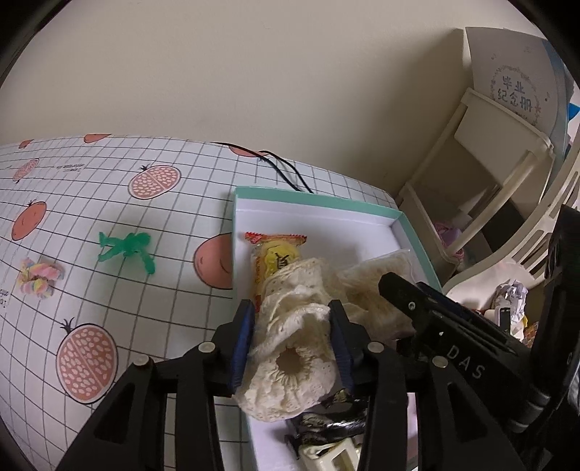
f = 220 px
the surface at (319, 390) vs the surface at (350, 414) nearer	The surface at (319, 390).
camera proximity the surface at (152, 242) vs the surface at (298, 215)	The surface at (152, 242).
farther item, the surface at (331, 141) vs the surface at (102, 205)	The surface at (331, 141).
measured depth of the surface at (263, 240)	0.192 m.
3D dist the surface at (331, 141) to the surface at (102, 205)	0.388 m.
